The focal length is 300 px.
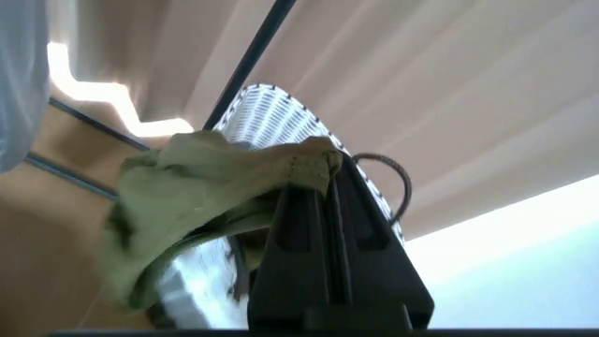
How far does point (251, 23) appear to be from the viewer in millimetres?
605

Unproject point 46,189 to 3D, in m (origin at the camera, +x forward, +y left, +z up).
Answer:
(0.614, 0.516, -0.045)

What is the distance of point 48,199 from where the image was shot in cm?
61.0

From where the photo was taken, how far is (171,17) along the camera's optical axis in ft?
2.028

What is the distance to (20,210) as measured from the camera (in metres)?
0.579

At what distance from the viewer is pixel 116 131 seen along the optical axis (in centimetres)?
73.5

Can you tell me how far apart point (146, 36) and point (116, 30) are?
63mm

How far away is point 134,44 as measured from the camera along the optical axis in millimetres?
682

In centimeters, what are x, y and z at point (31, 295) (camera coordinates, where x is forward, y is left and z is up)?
(54.4, 48.4, -23.2)

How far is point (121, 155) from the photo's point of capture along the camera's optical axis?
722mm

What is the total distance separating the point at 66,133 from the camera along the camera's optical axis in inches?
26.59

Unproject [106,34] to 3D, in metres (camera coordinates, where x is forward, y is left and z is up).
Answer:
(0.661, 0.422, 0.295)

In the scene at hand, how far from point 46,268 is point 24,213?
115 mm

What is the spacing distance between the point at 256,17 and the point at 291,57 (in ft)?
0.409

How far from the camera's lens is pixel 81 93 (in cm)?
72.0
